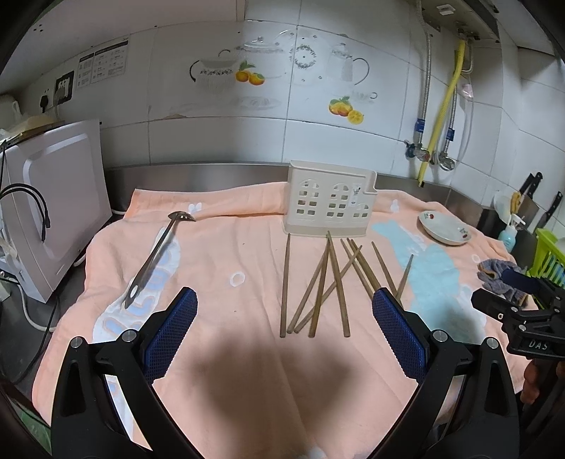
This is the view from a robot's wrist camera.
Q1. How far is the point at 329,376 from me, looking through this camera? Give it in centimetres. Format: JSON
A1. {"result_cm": 19.5}

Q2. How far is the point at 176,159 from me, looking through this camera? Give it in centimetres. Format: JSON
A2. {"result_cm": 45.3}

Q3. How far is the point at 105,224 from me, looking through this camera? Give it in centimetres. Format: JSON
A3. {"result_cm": 37.7}

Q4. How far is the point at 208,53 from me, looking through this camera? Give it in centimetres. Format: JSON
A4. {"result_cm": 34.0}

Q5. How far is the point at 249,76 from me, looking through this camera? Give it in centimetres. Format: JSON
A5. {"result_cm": 38.9}

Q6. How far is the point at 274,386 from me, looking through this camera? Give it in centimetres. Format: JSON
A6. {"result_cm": 18.1}

